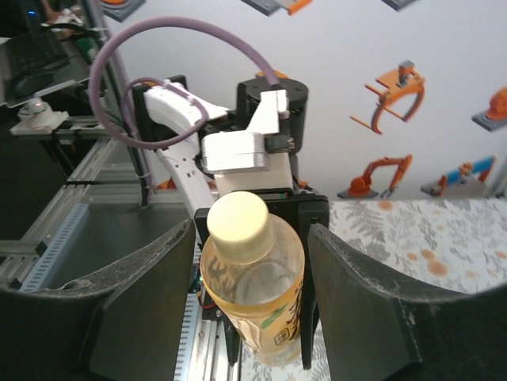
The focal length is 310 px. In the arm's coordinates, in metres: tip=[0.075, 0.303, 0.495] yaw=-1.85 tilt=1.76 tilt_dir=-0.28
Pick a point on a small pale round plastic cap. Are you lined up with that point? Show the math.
Small pale round plastic cap: at (240, 228)
Spot straight below the gripper: (251, 229)
Error right in the picture ≈ -0.005 m
Error up in the picture ≈ -0.007 m
Picture right, in the arm's axes = (cos(yaw), sin(yaw)) = (cos(-1.85), sin(-1.85)) = (-0.276, -0.961)
Picture up, in the arm's axes = (-sin(yaw), cos(yaw)) = (0.961, -0.276)
Move = error right * picture right + error up * picture up = -0.005 * (-0.276, -0.961) + (-0.007) * (0.961, -0.276) = (-0.005, 0.007) m
Target = tip + move = (0.075, 0.303) + (-0.005, 0.007) = (0.070, 0.310) m
Distance to move = sqrt((-0.005)^2 + 0.007^2) = 0.009 m
Lined up (within 0.02 m)? 0.009 < 0.02, so yes
